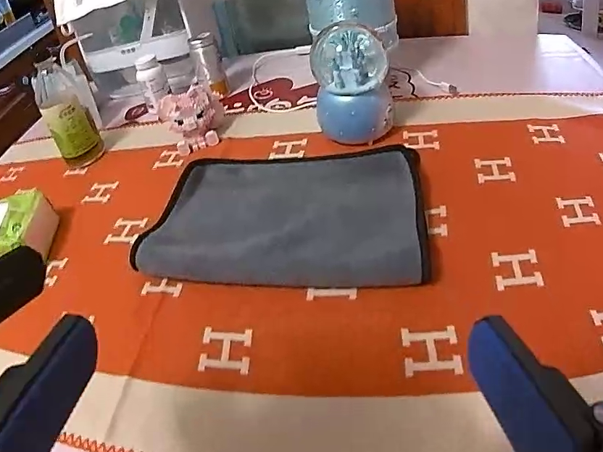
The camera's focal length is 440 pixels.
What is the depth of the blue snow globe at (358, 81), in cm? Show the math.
True size ≈ 8.3 cm
Endpoints: (319, 87), (386, 78)
Size in the image = √((386 - 319)² + (87 - 78)²) = 68 px
Distance from the camera = focal length · true size / size in the image = 440 · 8.3 / 68 = 53.7 cm
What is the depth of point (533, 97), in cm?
57.6
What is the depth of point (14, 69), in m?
1.618
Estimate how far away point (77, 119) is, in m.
0.624
